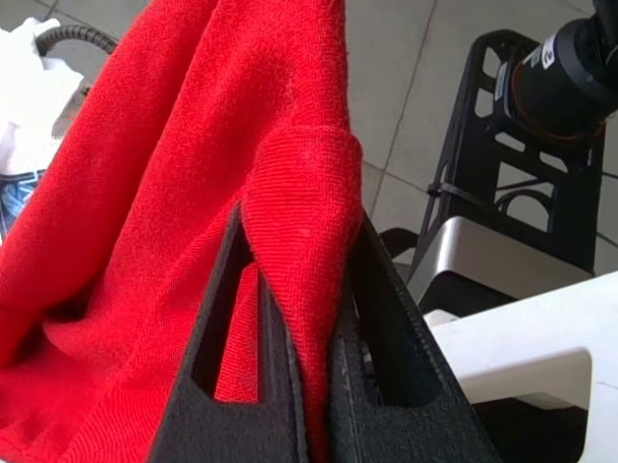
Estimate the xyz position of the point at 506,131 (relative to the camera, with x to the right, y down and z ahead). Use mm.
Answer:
(180, -92, 636)

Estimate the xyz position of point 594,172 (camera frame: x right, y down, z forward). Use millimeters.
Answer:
(271, -57, 668)

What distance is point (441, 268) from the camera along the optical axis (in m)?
0.55

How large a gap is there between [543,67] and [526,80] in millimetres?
21

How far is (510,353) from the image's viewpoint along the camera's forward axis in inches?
16.40

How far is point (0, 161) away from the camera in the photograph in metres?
0.56

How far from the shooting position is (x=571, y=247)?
2.067ft

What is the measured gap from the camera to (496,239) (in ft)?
1.90

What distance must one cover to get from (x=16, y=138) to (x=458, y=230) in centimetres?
39.5

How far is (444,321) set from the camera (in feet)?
1.72

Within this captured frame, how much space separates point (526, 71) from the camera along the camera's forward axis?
0.62 meters

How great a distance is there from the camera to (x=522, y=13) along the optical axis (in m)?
1.48

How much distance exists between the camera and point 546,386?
409mm

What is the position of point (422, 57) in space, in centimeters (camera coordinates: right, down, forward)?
(21.3, -33.7, 131.4)

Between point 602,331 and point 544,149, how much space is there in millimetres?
334
